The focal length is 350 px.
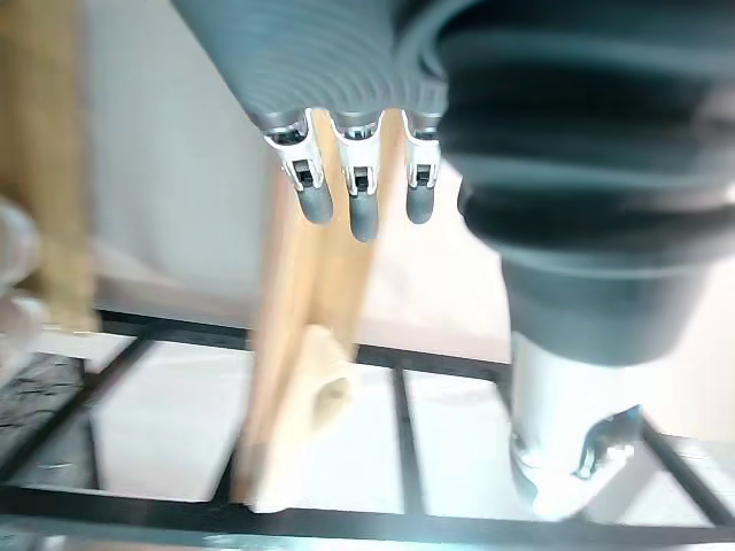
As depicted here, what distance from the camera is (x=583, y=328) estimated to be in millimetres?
64

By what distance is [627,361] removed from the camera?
0.07 m

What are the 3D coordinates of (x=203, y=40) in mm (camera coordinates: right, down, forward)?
(-30, -41, 59)

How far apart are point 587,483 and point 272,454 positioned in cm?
19.3

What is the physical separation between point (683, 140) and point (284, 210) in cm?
17.0

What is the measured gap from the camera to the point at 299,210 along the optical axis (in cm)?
19.3

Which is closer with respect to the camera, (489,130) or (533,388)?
(489,130)

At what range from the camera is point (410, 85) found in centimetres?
6.2

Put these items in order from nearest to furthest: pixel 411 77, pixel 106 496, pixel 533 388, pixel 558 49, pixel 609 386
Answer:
1. pixel 558 49
2. pixel 411 77
3. pixel 609 386
4. pixel 533 388
5. pixel 106 496

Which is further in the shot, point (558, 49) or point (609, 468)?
point (609, 468)

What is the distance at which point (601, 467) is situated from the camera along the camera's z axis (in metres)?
0.15

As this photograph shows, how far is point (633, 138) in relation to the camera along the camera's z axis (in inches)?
1.57

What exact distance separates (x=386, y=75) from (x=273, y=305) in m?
0.16

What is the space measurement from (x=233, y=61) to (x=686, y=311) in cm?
8.8

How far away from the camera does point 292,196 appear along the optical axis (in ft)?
0.60

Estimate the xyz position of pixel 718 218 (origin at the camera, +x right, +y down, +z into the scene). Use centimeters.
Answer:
(4.7, -0.9, 4.8)

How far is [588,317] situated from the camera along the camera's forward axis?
6.1cm

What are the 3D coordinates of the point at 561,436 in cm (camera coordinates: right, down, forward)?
(6.9, 5.8, 13.2)

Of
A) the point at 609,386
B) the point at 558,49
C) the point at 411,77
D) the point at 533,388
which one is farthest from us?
the point at 533,388

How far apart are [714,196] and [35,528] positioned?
1.274 ft

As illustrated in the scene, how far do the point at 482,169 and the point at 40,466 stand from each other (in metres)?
0.38

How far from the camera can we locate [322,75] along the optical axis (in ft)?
0.21

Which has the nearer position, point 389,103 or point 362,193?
point 389,103
